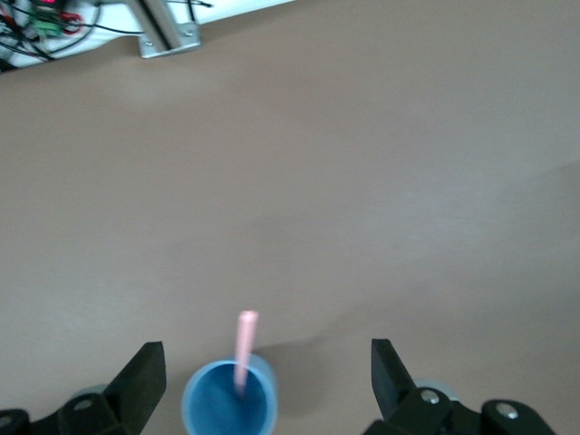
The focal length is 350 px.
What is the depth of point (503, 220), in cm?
42.3
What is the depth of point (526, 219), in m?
0.422
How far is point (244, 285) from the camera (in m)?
0.425
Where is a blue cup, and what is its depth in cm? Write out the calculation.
Pixel: (214, 410)
Edges: (183, 394), (276, 394)
Span in the image = 276 − 183 = 93 px
Real span ≈ 8.6 cm
Distance from the camera = focal length × real span ÷ span in the image = 350 × 8.6 ÷ 93 = 32.4 cm
